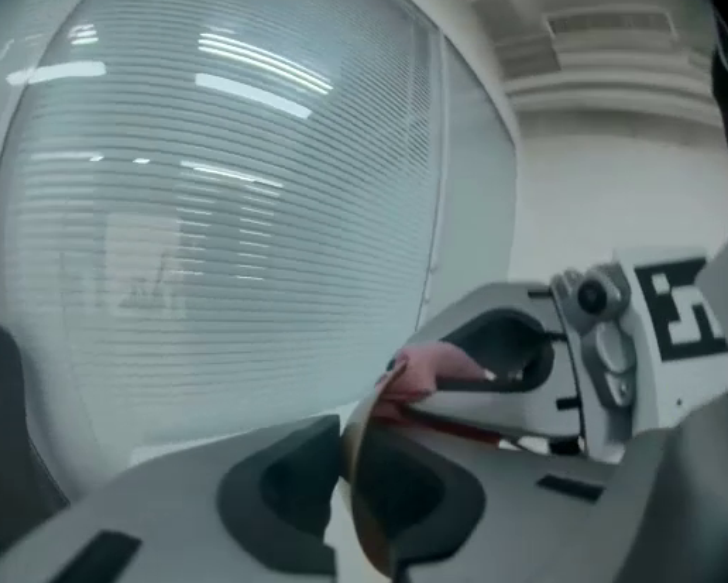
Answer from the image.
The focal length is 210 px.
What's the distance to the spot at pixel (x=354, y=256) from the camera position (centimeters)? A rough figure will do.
Approximately 51 centimeters

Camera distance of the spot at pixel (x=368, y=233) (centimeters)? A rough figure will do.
Approximately 53 centimeters

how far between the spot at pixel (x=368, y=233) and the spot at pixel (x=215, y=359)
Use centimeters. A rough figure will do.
Approximately 45 centimeters

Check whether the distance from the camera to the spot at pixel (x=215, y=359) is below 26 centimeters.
No

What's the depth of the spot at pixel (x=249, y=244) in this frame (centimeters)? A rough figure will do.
Approximately 36 centimeters

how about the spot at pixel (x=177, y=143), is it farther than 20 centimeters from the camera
Yes

